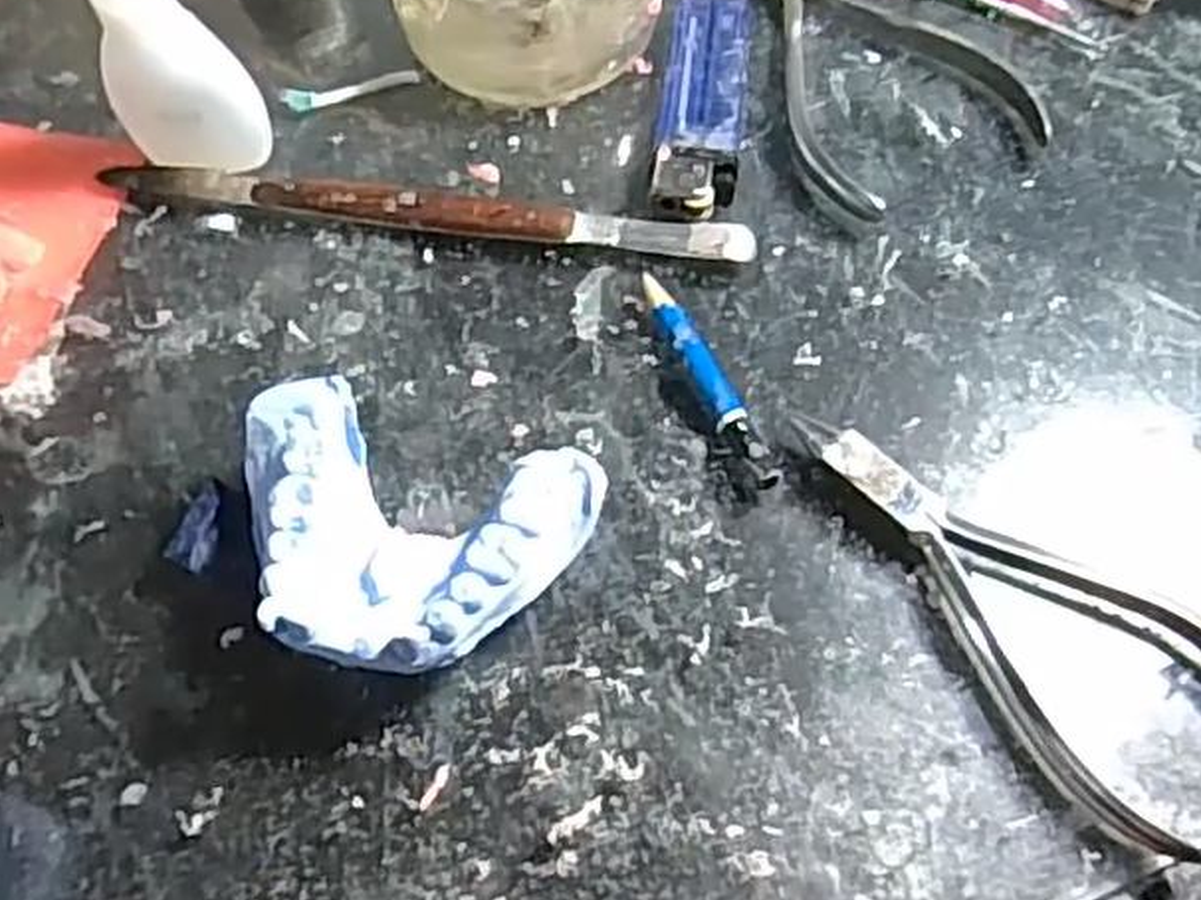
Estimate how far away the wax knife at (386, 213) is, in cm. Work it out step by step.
Edge pixels: (101, 176), (757, 246)
Real span across the line of sight ≈ 17.7 cm
Apparent span = √((757 - 101)² + (246 - 176)²) = 660 px
Focal length ≈ 1110 px
Distance = focal length · real span / apparent span = 1110 · 17.7 / 660 = 29.8 cm
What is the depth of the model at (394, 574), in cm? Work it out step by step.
Edge pixels: (245, 487), (607, 487)
Real span across the line of sight ≈ 7.8 cm
Apparent span = 607 - 245 = 362 px
Distance = focal length · real span / apparent span = 1110 · 7.8 / 362 = 23.9 cm
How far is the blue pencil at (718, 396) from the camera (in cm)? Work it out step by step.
Edge pixels: (642, 272), (767, 490)
Real span across the line of sight ≈ 6.3 cm
Apparent span = √((767 - 642)² + (490 - 272)²) = 251 px
Distance = focal length · real span / apparent span = 1110 · 6.3 / 251 = 27.9 cm
